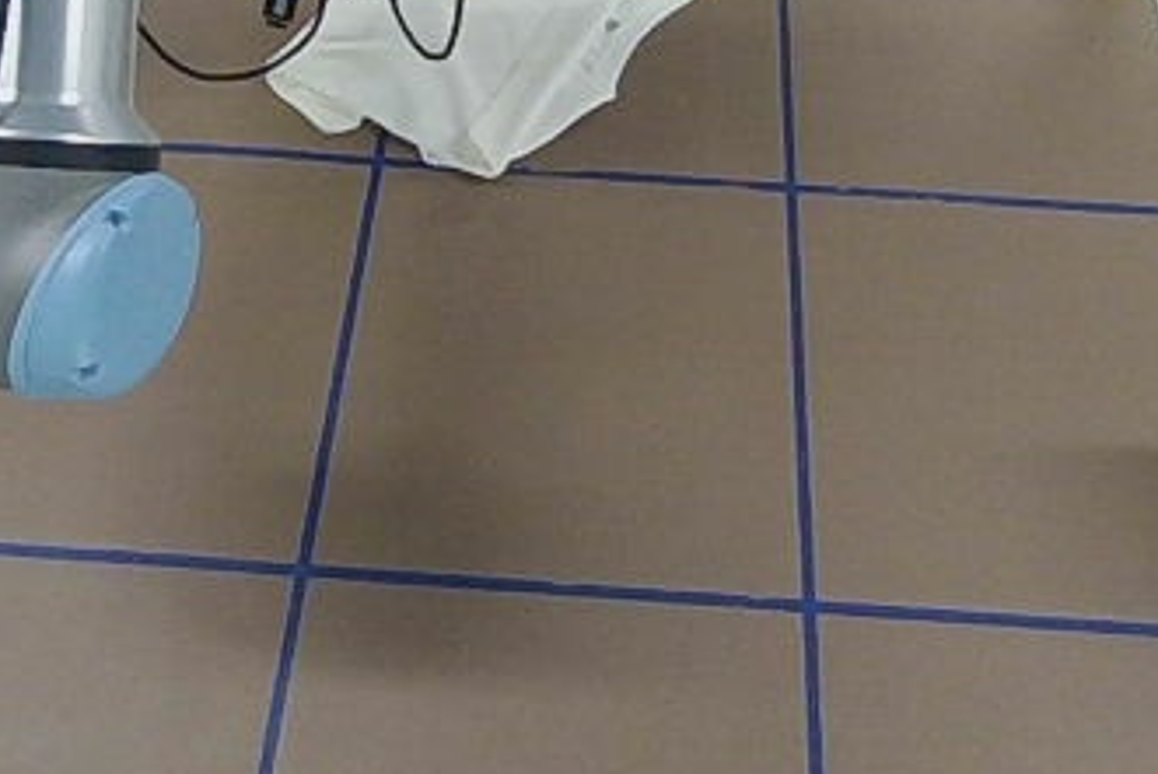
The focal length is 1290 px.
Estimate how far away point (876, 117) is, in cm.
128.5
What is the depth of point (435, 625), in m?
0.996
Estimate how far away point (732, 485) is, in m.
1.060
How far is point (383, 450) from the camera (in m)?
1.079
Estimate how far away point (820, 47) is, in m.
1.338
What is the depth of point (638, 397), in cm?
110.8
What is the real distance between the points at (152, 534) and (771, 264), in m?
0.582
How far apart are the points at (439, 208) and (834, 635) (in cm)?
51.4
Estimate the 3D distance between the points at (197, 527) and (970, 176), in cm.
77.1
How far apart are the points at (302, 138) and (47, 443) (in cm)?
36.7
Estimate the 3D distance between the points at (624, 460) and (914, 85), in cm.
51.1
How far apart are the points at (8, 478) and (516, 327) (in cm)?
43.8
